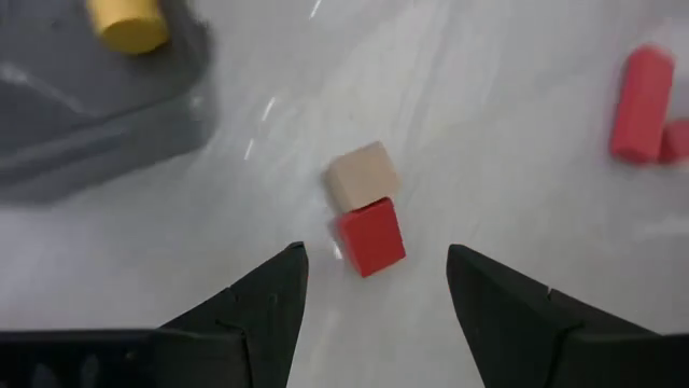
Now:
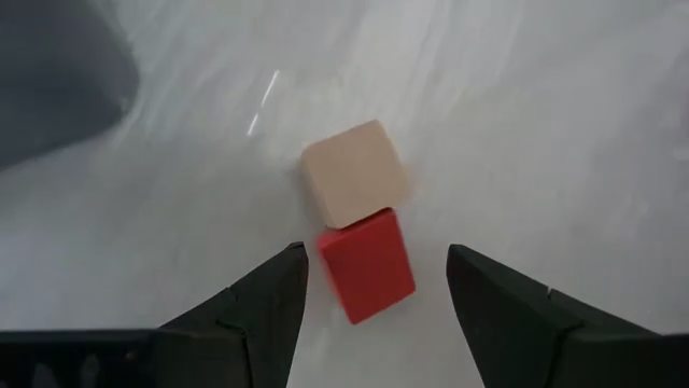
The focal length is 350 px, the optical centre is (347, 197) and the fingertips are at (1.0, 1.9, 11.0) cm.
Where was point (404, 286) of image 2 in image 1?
[397, 252]
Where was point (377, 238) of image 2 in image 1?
[378, 218]
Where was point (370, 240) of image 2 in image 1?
[374, 219]
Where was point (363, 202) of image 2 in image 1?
[369, 192]
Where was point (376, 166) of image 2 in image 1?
[378, 171]
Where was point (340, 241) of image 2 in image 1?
[353, 220]
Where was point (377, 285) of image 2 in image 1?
[379, 248]
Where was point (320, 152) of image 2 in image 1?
[343, 162]
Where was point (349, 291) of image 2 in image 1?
[360, 253]
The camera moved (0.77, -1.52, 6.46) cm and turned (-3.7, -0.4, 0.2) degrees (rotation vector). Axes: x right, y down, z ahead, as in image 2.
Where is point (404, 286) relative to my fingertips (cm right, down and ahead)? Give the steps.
Same point in image 1: (397, 252)
Lens distortion: small
With the camera's turn undone = (397, 252) rotated by (3.7, 0.4, -0.2) degrees = (399, 229)
Shift in y = 229 − 286 = -57 px
Pixels from centre = 229 − 197 = 32 px
Depth = (focal length × move down − pixels from centre × move ahead) / shift = (350 × (-1.52) − 32 × 6.46) / (-57) = (-532 − 206.72) / (-57) = -738.72 / (-57) = 13.0 cm
Right of the camera = (x − centre x) × depth / focal length = (404 − 347) × 13.0 / 350 = 2.1 cm
Down from the camera = (y − centre y) × depth / focal length = (286 − 197) × 13.0 / 350 = 3.3 cm
From the fingertips = (right, down, depth) − fingertips = (2.1, 3.3, 13.0) − (1.0, 1.9, 11.0) = (1.1, 1.4, 2.0) cm
Between the fingers? no
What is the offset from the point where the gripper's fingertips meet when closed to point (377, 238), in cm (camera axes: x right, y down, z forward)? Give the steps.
Same point in image 1: (378, 218)
Lens distortion: small
With the camera's turn undone = (378, 218) rotated by (3.7, 0.4, -0.2) degrees = (380, 195)
Shift in y = 195 − 238 = -43 px
Pixels from centre = 195 − 197 = -2 px
Depth = (focal length × move down − pixels from centre × move ahead) / shift = (350 × (-1.52) − (-2) × 6.46) / (-43) = (-532 − (-12.92)) / (-43) = -519.08 / (-43) = 12.1 cm
Right of the camera = (x − centre x) × depth / focal length = (377 − 347) × 12.1 / 350 = 1.0 cm
Down from the camera = (y − centre y) × depth / focal length = (238 − 197) × 12.1 / 350 = 1.4 cm
From the fingertips = (right, down, depth) − fingertips = (1.0, 1.4, 12.1) − (1.0, 1.9, 11.0) = (0.0, -0.5, 1.1) cm
Between the fingers? maybe
